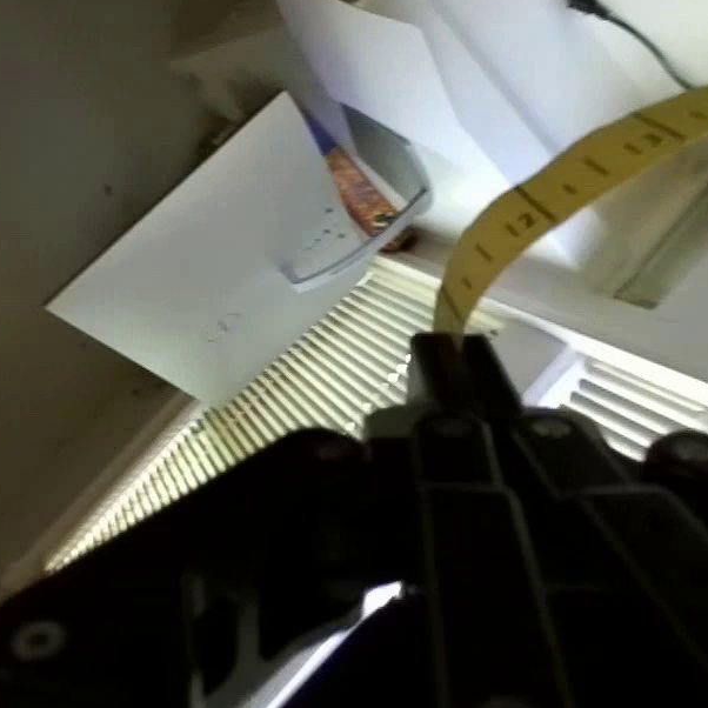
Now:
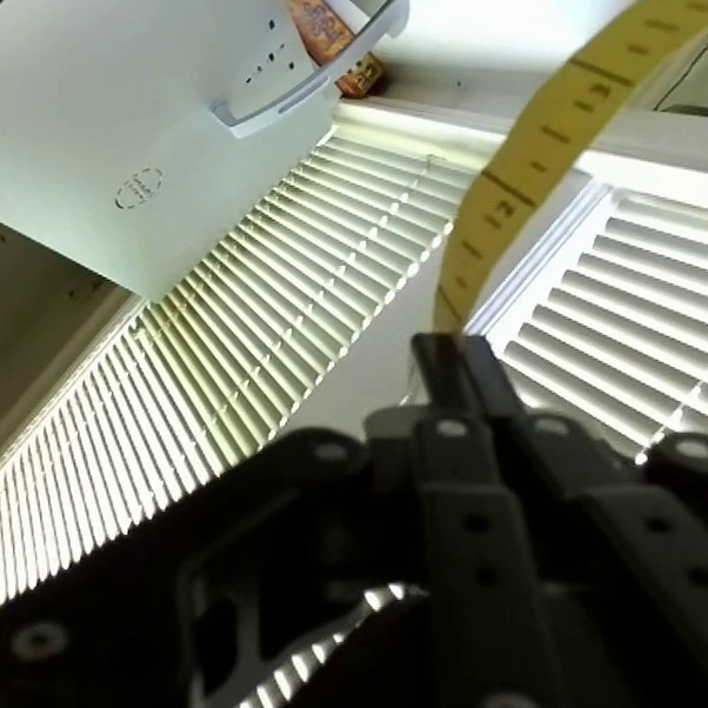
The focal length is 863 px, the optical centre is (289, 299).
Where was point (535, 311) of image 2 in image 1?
hidden
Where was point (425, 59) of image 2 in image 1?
[443, 229]
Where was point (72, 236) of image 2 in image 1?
[168, 364]
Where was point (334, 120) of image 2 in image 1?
[371, 266]
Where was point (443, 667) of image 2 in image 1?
on the gripper
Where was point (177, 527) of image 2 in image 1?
on the gripper
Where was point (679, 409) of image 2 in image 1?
hidden
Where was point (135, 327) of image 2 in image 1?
[197, 428]
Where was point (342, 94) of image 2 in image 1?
[379, 247]
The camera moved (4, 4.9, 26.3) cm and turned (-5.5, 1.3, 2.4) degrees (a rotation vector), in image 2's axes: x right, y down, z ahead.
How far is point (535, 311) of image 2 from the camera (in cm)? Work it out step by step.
Match in image 1: hidden, so can't triangulate
Depth: about 71.2 cm
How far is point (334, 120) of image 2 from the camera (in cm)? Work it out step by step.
Match in image 1: (371, 266)
Lens distortion: small
Without the rotation = (371, 266) rotated by (5.5, -1.3, -2.4) degrees = (349, 180)
Disparity in y = 180 - 120 = 60 px
Pixels from centre = 180 - 299 = -119 px
Depth = (focal length * move down - pixels from centre * move ahead) / disparity = (863 * 4.9 - (-119) * 26.3) / 60 = (4228.7 - (-3129.7)) / 60 = 7358.4 / 60 = 122.6 cm
